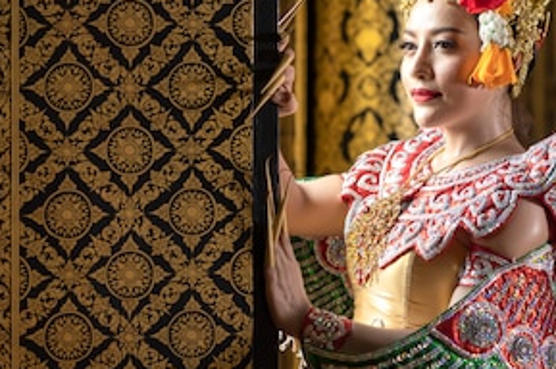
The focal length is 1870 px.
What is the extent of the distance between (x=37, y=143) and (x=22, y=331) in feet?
1.06

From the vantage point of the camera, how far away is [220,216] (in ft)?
10.4

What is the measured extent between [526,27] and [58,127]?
0.81 m

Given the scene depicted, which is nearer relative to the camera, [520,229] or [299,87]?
[520,229]

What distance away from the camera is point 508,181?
307cm

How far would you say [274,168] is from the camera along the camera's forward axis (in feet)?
10.4

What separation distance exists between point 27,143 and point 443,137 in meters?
0.73

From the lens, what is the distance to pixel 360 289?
3230 millimetres

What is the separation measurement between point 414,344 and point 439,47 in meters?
0.52

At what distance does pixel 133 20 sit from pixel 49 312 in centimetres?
52

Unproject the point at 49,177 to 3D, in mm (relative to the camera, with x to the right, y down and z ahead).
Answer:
(-387, -12, 3172)

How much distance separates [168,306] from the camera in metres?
3.16

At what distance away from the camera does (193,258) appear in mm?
3158

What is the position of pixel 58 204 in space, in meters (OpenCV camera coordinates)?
(-0.37, 0.03, 3.17)

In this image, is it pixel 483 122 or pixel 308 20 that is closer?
pixel 483 122

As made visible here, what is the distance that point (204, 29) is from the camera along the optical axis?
10.3ft

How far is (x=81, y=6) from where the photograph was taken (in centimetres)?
315

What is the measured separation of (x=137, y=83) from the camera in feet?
10.3

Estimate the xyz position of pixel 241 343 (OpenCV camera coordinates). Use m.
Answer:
(-0.06, 0.27, 3.16)

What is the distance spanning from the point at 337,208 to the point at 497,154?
329mm

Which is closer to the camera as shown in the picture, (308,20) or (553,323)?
(553,323)
